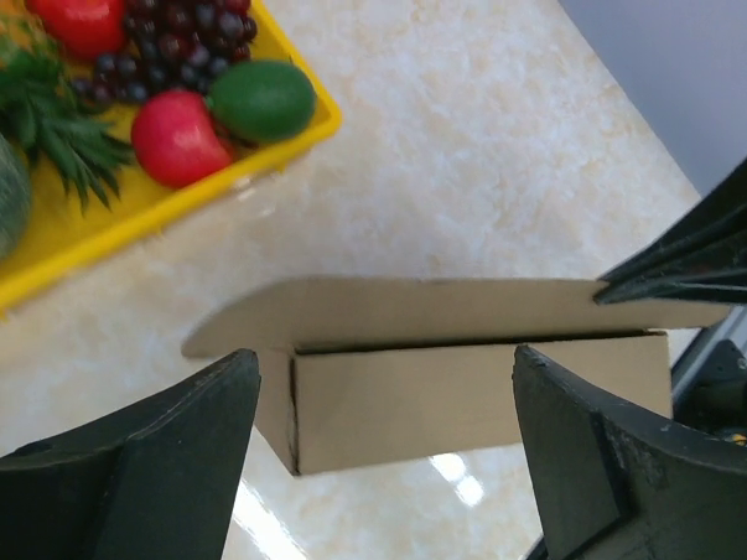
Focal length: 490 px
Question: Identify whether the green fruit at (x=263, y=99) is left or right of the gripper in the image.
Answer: left

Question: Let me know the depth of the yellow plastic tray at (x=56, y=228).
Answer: 14.9 inches

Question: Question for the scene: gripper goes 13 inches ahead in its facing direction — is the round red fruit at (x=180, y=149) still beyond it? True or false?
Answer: false

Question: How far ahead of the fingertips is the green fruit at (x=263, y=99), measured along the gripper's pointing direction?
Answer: 10.3 inches

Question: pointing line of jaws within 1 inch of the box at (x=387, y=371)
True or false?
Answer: false

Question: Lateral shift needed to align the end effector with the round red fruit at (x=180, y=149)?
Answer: left 6.1 inches

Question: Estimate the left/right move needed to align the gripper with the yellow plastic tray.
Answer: left 10.2 inches

